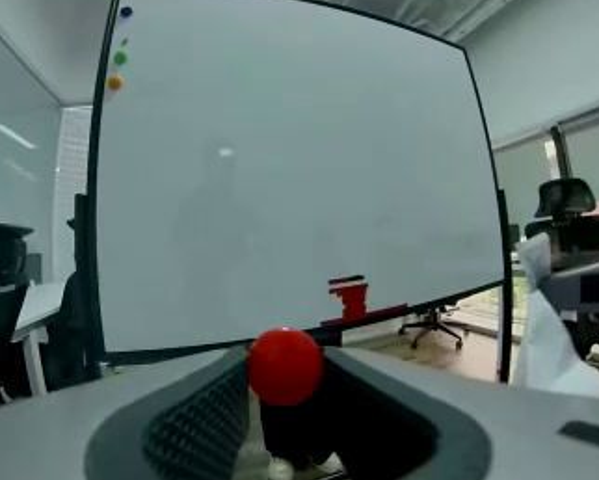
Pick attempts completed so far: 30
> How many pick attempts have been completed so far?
30 pick attempts have been completed so far.
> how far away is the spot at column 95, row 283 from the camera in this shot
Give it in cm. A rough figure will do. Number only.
46
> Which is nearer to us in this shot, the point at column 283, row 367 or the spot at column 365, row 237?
point at column 283, row 367
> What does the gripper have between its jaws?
A red ball
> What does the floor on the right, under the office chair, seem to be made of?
Wood or wood-look flooring
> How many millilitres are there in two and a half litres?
2,500 millilitres
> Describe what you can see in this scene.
A large whiteboard in a dark frame fills most of the view, with a few small round magnets near its upper left corner. It stands in an office-like room with desks and dark chairs on either side. In the foreground is a gripper with a red ball between its jaws.
